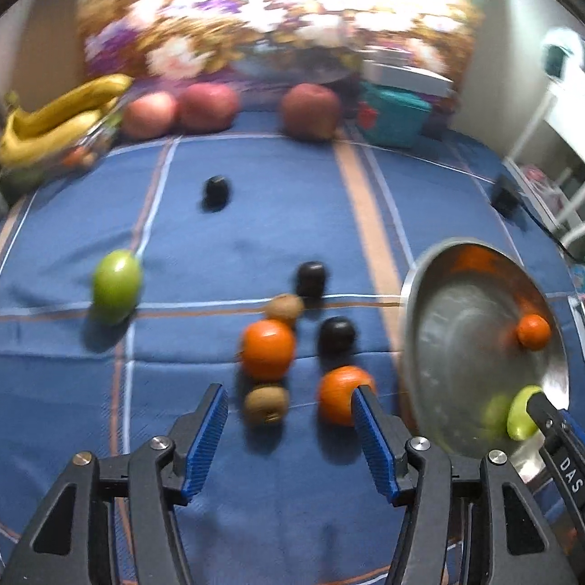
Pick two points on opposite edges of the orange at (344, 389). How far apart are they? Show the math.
Actual span ≈ 3.7 cm
Endpoints: (326, 419), (359, 368)
Apparent span = √((359 - 326)² + (419 - 368)²) = 61 px
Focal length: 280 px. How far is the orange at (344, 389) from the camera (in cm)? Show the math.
Depth = focal length · actual span / apparent span = 280 · 3.7 / 61 = 17.0 cm
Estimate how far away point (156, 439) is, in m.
0.07
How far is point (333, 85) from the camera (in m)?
0.29
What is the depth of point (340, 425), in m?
0.17
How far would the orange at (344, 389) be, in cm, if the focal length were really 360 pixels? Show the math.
Depth = focal length · actual span / apparent span = 360 · 3.7 / 61 = 21.8 cm
